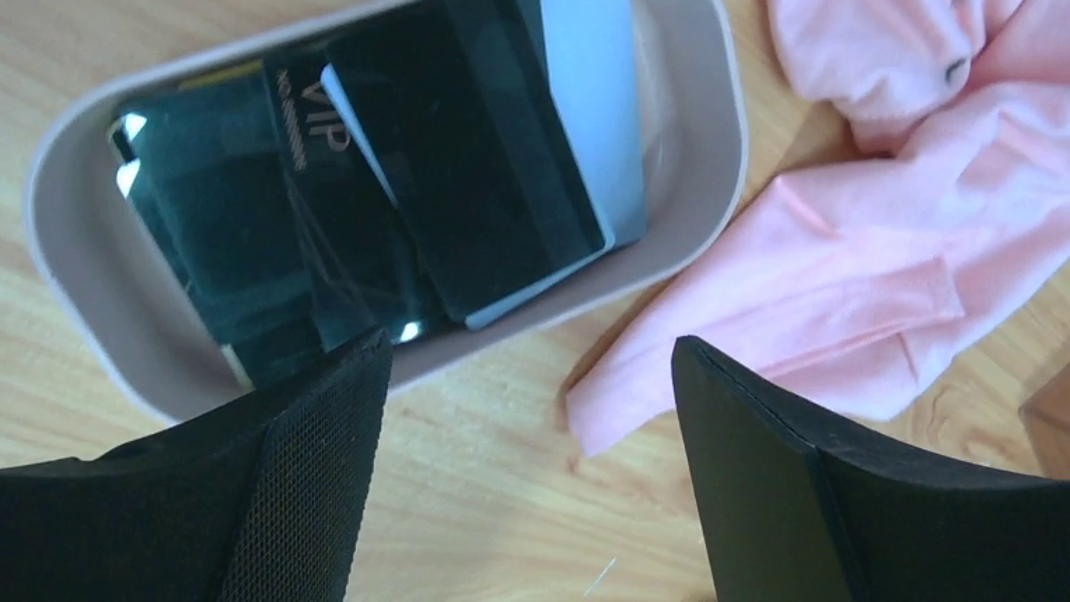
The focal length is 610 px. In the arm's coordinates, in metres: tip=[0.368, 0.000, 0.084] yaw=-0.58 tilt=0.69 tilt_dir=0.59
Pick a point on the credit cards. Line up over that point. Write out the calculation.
Credit cards: at (461, 154)
Going straight down, the gripper lands at: (494, 303)
Gap right in the picture ≈ -0.010 m
Gap up in the picture ≈ 0.045 m
Picture right, in the arm's axes = (cos(yaw), sin(yaw)) = (cos(-0.58), sin(-0.58)) = (0.836, -0.548)
Picture up, in the arm's axes = (-sin(yaw), cos(yaw)) = (0.548, 0.836)
Move = gap right · picture right + gap up · picture up = -0.010 · (0.836, -0.548) + 0.045 · (0.548, 0.836) = (0.016, 0.043) m
Target = tip + move = (0.368, 0.000) + (0.016, 0.043) = (0.384, 0.043) m
Length of the move = √(0.016² + 0.043²) = 0.046 m
Lined up already (within 0.02 m)? 0.046 ≥ 0.02, so no
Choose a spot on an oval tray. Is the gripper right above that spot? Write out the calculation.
Oval tray: at (56, 209)
Going straight down, the gripper lands at: (494, 303)
Gap right in the picture ≈ -0.110 m
Gap up in the picture ≈ 0.032 m
Picture right, in the arm's axes = (cos(yaw), sin(yaw)) = (cos(-0.58), sin(-0.58)) = (0.836, -0.548)
Picture up, in the arm's axes = (-sin(yaw), cos(yaw)) = (0.548, 0.836)
Move = gap right · picture right + gap up · picture up = -0.110 · (0.836, -0.548) + 0.032 · (0.548, 0.836) = (-0.074, 0.087) m
Target = tip + move = (0.368, 0.000) + (-0.074, 0.087) = (0.294, 0.087) m
Length of the move = √((-0.074)² + 0.087²) = 0.114 m
Lined up (within 0.02 m)? 0.114 ≥ 0.02, so no
